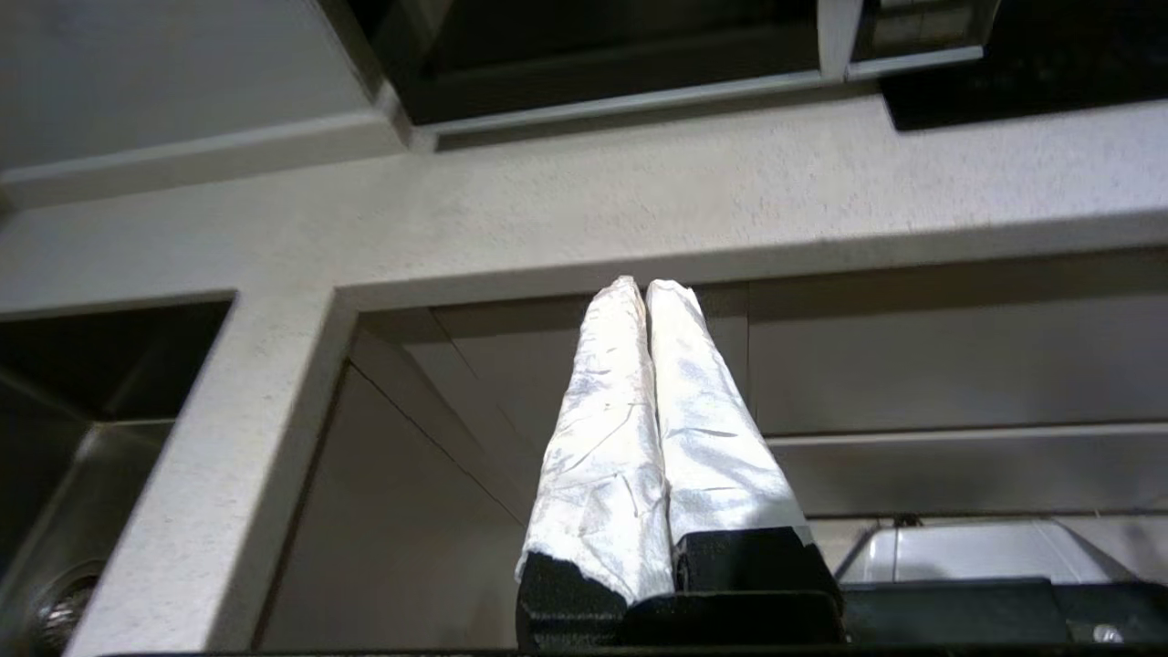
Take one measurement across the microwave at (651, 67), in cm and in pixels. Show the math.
Physical size ≈ 44.0 cm
Edges: (381, 67), (928, 67)
Size in the image = 928 - 381 = 547 px
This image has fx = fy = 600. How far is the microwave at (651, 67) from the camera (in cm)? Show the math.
Depth = focal length × physical size / size in the image = 600 × 44.0 / 547 = 48.3 cm
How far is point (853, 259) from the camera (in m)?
0.433
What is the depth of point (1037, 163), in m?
0.421
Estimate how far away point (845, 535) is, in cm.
106.7
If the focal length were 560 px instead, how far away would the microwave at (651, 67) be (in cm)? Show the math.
Depth = focal length × physical size / size in the image = 560 × 44.0 / 547 = 45.0 cm
